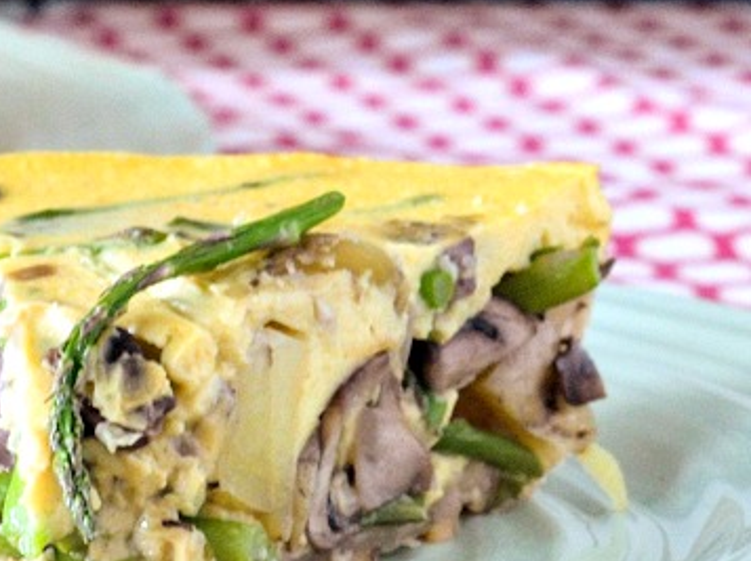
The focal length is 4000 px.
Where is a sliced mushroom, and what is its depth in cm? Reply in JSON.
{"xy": [364, 452], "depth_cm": 54.3}
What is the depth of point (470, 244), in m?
0.56
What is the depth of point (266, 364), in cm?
52.8
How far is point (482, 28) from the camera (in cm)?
85.2
